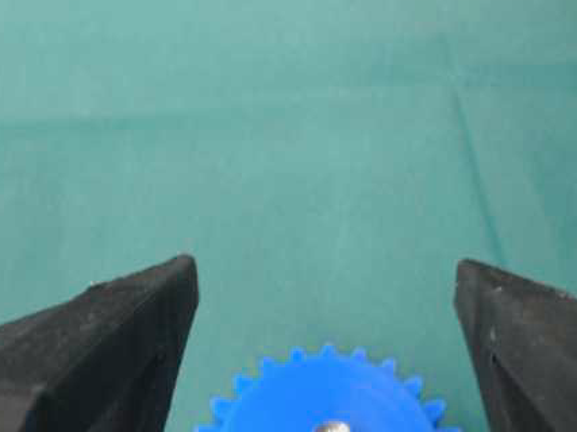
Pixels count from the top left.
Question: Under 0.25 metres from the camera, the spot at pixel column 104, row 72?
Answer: nope

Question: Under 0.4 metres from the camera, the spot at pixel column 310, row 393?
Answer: yep

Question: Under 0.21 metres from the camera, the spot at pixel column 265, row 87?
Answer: nope

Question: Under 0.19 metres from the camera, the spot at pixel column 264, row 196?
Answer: nope

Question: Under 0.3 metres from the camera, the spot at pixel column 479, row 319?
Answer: yep

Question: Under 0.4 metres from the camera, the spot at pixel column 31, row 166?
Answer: yep

